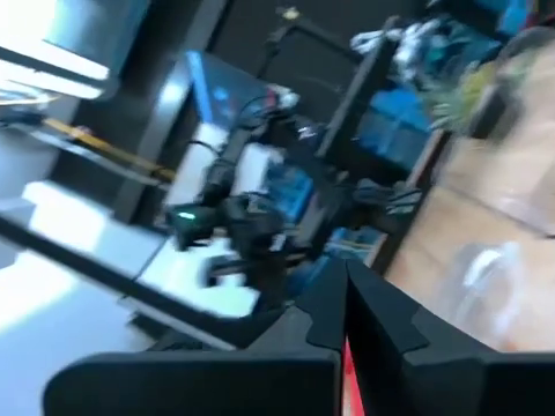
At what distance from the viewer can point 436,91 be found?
0.559 m

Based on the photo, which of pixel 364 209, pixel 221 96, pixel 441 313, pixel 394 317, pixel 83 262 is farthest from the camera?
pixel 221 96

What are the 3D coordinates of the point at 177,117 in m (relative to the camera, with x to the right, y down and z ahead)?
(-1.016, -0.934, 3.956)

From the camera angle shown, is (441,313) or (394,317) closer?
(394,317)

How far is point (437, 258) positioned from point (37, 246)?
0.784 metres

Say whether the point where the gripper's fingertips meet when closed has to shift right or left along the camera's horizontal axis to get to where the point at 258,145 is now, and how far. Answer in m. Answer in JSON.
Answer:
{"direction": "left", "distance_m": 0.059}

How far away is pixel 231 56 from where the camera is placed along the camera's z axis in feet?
12.349

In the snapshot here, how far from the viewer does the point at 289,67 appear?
84.47 inches

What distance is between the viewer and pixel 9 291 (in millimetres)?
3496

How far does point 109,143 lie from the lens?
3.996m

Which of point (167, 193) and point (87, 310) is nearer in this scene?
point (87, 310)

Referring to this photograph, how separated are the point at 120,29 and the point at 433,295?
3.983 meters

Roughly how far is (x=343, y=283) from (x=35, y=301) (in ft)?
13.609

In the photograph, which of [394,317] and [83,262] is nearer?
[394,317]

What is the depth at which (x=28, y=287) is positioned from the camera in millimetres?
3604

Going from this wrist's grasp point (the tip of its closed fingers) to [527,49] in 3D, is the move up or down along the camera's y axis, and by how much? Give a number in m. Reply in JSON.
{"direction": "up", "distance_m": 0.281}

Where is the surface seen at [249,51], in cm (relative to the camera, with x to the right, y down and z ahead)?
(-27.0, -154.8, 373.1)

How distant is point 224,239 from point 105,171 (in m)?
3.941

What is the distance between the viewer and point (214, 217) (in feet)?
2.008

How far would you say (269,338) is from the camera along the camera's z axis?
0.207ft

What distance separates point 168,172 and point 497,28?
323.5 cm

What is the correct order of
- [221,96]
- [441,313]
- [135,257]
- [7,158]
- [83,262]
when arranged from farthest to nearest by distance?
[135,257] → [7,158] → [221,96] → [83,262] → [441,313]

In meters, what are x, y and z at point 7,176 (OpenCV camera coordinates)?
(-2.385, -0.282, 3.530)

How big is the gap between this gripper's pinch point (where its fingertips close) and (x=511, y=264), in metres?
0.353

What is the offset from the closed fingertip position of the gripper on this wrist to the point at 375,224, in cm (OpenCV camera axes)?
(17.7, 1.5, 63.0)

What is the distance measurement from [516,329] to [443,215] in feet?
1.005

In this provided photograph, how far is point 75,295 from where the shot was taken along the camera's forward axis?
374.0 cm
